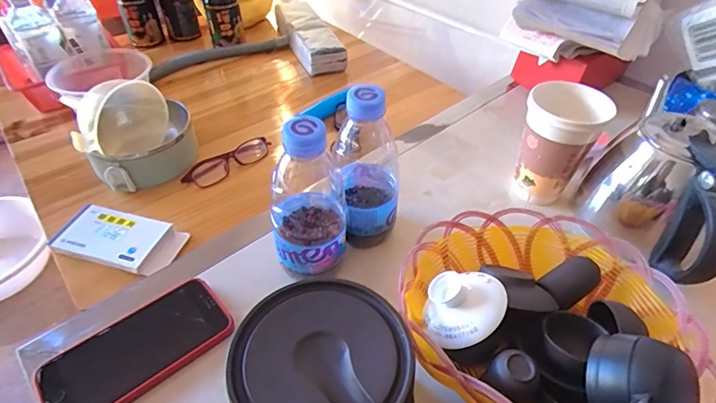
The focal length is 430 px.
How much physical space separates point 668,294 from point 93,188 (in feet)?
2.23

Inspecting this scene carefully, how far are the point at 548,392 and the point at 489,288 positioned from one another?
0.07m

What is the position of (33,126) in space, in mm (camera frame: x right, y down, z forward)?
(-546, -125, 721)

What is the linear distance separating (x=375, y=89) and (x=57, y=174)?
543 millimetres

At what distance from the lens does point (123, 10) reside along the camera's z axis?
911mm

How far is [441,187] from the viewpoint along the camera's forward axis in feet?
1.67

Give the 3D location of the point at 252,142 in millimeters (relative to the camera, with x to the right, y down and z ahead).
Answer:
(-163, -91, 662)

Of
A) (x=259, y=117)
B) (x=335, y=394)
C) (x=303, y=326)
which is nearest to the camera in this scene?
(x=335, y=394)

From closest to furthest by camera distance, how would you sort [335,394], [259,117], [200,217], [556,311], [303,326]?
[335,394] → [303,326] → [556,311] → [200,217] → [259,117]

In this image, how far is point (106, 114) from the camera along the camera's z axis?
0.66 metres

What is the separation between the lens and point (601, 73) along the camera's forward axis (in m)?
0.64

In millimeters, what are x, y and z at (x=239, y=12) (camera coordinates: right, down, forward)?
(-246, -391, 891)

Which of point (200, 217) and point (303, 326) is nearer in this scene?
point (303, 326)

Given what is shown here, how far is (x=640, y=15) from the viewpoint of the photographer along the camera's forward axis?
554mm

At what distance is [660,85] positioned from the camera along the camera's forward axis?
45.5 cm

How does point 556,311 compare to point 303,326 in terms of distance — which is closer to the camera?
point 303,326

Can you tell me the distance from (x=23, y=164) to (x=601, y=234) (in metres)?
0.78

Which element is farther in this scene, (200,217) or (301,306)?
(200,217)

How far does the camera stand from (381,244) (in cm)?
44.2

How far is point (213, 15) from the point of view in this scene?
86.6cm

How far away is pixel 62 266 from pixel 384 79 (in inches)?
23.66

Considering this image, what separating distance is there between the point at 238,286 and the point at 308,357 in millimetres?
159

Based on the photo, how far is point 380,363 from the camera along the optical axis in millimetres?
267
